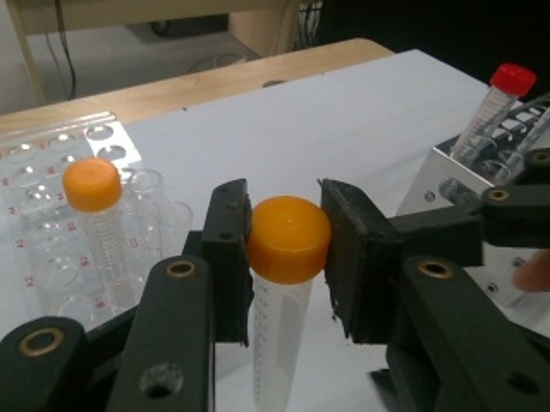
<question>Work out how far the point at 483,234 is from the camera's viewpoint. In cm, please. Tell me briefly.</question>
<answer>I'd estimate 13.1 centimeters.</answer>
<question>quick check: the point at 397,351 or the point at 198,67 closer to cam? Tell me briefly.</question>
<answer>The point at 397,351, I think.</answer>
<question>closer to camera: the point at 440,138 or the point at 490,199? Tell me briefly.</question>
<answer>The point at 490,199 is closer to the camera.</answer>
